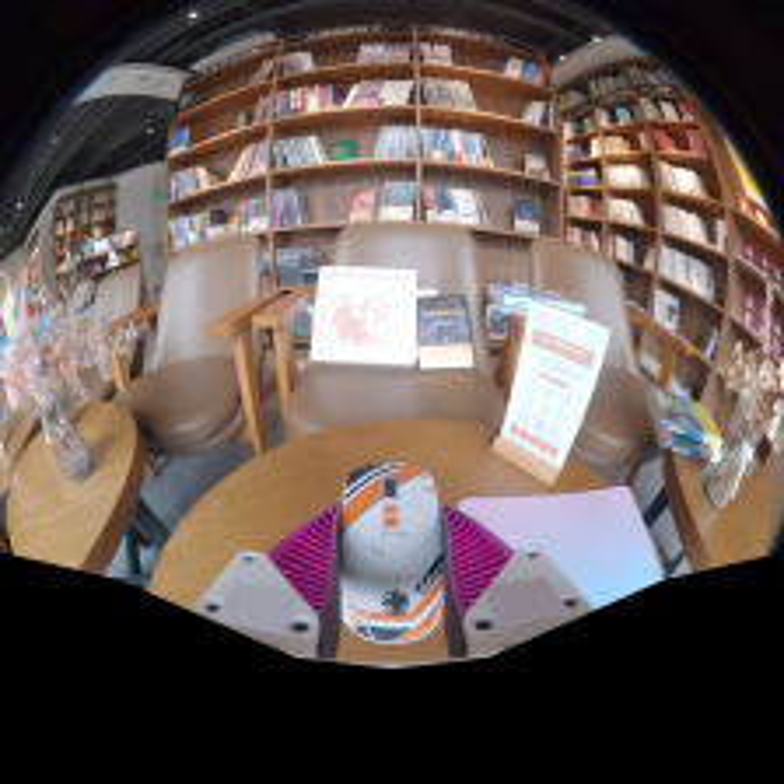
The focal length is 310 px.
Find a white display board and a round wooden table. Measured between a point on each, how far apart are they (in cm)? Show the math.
White display board: pixel (365, 316), depth: about 83.8 cm
Round wooden table: pixel (246, 509), depth: about 31.3 cm
Difference in the image plane: about 36.0 cm
Depth difference = 83.8 - 31.3 = 52.5 cm
Total distance = sqrt(difference in the image plane^2 + depth difference^2) = sqrt(36.0^2 + 52.5^2) = 63.7 cm
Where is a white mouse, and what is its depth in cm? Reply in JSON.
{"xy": [393, 540], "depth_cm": 12.1}
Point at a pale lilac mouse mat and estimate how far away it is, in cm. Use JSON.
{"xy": [579, 544], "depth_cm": 26.2}
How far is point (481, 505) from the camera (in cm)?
32.6
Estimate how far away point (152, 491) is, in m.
0.89
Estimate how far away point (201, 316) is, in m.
0.88
